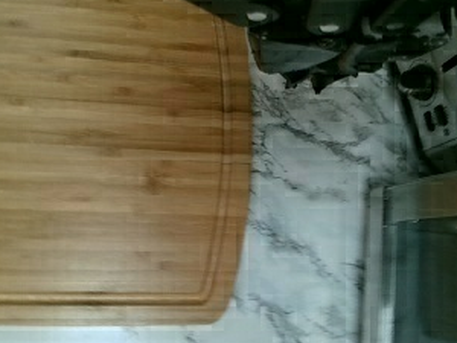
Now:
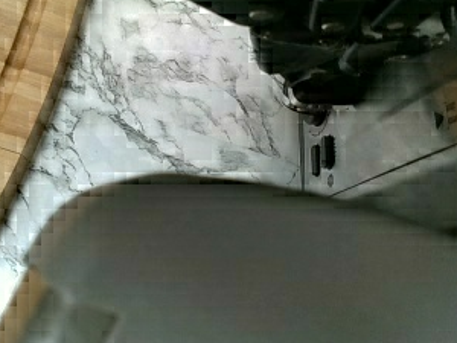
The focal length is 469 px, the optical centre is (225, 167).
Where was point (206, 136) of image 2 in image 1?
[342, 122]
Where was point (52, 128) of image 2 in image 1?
[252, 143]
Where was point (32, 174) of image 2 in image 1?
[252, 174]
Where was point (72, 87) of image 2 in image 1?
[254, 114]
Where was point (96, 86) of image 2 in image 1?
[267, 108]
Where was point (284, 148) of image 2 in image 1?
[391, 116]
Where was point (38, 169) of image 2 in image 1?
[254, 170]
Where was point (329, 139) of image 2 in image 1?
[439, 108]
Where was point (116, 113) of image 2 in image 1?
[284, 123]
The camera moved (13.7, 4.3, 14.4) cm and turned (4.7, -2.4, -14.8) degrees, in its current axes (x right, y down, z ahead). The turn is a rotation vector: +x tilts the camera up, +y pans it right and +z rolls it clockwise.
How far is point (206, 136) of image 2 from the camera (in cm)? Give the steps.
In image 1: (342, 122)
Lens distortion: small
Corrected for the turn = (342, 122) rotated by (-4.7, 2.4, 14.8) degrees = (365, 194)
Disparity in x = 365 - 206 = 159 px
Pixels from centre = 365 - 225 = 140 px
Depth = (focal length * move right - pixels from centre * move ahead) / disparity = (469 * 13.7 - 140 * 14.4) / 159 = (6425.3 - 2016) / 159 = 4409.3 / 159 = 27.7 cm
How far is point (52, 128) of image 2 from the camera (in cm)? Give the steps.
In image 1: (252, 143)
Lens distortion: small
Corrected for the turn = (252, 143) rotated by (-4.7, 2.4, 14.8) degrees = (272, 191)
Disparity in x = 272 - 52 = 220 px
Pixels from centre = 272 - 225 = 47 px
Depth = (focal length * move right - pixels from centre * move ahead) / disparity = (469 * 13.7 - 47 * 14.4) / 220 = (6425.3 - 676.8) / 220 = 5748.5 / 220 = 26.1 cm
